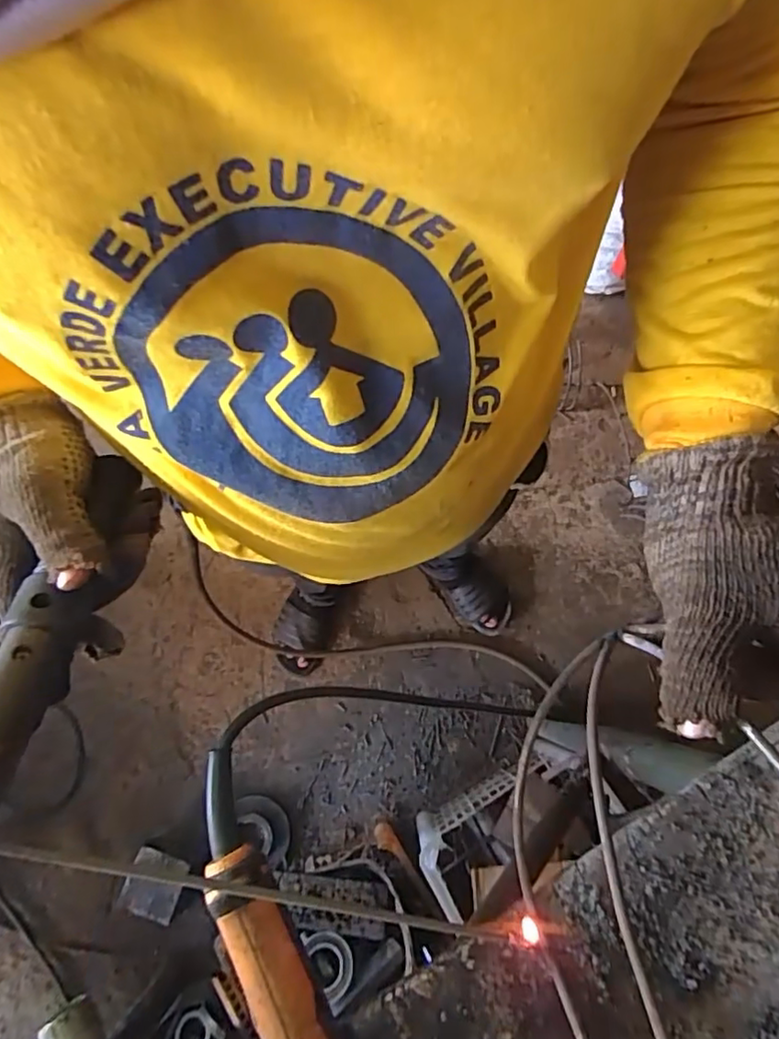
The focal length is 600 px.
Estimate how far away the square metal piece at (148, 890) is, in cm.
104.4
